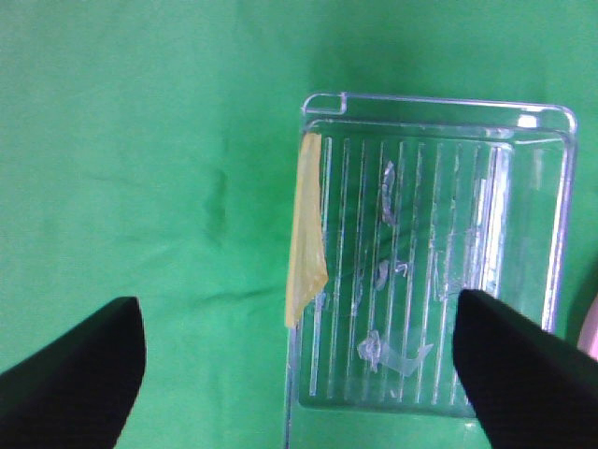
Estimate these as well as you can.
Which one is deeper in the image, the spot at pixel (395, 198) or the spot at pixel (594, 369)? Answer: The spot at pixel (395, 198)
Which one is deeper in the image, the spot at pixel (122, 415) or the spot at pixel (472, 187)? Answer: The spot at pixel (472, 187)
Is the separation between the spot at pixel (391, 192) and the camera under 120 millimeters? Write 1 for yes and 0 for no. Answer: 0
